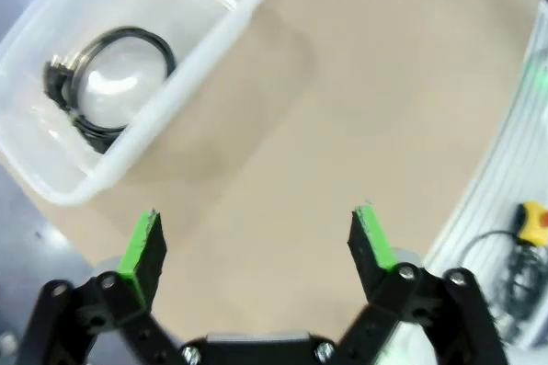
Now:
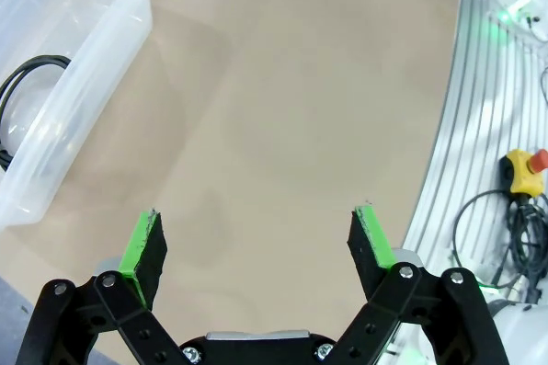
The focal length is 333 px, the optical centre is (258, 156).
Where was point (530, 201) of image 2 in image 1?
[534, 250]
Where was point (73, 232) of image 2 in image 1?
[143, 202]
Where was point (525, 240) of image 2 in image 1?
[520, 282]
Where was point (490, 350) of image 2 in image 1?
on the gripper
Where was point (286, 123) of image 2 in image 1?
[354, 144]
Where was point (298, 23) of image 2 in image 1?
[383, 50]
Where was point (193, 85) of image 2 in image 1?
[279, 90]
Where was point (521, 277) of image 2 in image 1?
[506, 314]
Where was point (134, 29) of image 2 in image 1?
[236, 27]
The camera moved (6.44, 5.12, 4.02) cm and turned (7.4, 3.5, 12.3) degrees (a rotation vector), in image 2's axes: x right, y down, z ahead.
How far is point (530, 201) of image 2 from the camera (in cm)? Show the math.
In image 1: (534, 250)
Lens distortion: too large to triangulate
Estimated depth ≈ 49.9 cm
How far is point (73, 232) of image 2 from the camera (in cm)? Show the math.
In image 1: (143, 202)
Lens distortion: too large to triangulate
Estimated depth ≈ 32.4 cm
